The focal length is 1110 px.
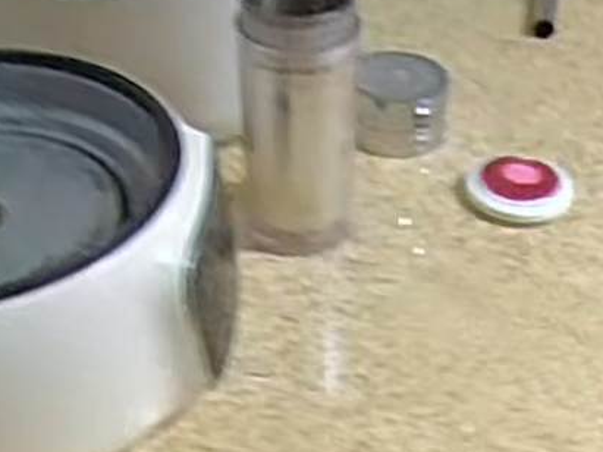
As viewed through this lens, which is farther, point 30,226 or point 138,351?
point 30,226

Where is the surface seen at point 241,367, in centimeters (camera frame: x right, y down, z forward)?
(-3.2, 7.7, 61.4)

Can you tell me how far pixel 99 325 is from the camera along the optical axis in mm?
507

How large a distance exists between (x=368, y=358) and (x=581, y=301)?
0.453 ft

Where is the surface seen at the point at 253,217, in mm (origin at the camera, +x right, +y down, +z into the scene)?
(-29, -5, 702)

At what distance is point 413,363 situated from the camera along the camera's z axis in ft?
2.020

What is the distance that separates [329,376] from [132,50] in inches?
9.47

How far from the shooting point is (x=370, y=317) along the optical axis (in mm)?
643

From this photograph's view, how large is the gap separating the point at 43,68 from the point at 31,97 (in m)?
0.018

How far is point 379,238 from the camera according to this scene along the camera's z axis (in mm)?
703

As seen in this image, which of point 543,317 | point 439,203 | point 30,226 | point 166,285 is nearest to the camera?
point 166,285

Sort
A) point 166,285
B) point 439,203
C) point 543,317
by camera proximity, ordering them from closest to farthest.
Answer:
point 166,285
point 543,317
point 439,203

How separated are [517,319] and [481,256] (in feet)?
0.193

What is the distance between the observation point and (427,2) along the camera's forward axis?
938mm

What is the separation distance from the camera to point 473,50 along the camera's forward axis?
891 millimetres

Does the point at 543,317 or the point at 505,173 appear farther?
the point at 505,173

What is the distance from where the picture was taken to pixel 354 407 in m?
0.591

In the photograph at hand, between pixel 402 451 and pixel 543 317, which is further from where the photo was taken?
pixel 543 317

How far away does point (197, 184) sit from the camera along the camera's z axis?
1.829ft

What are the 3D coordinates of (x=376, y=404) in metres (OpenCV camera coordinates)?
(0.040, 0.095, 0.592)

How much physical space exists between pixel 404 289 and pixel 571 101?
252 millimetres

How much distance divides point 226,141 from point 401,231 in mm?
131

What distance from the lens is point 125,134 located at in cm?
61.4
